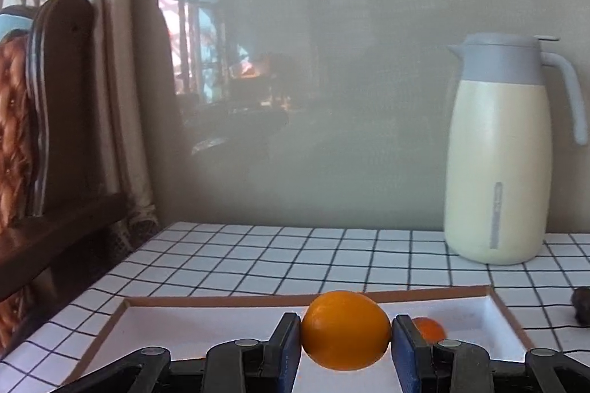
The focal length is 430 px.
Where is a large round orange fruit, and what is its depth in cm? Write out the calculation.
Location: (345, 330)
Edge pixels: (346, 291), (346, 371)
Size in the image = 371 - 291 = 80 px
Physical size ~ 2.8 cm
Distance from the camera = focal length * physical size / size in the image = 430 * 2.8 / 80 = 15.1 cm
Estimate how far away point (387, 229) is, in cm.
61.8
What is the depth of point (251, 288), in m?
0.469
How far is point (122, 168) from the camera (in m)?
0.648
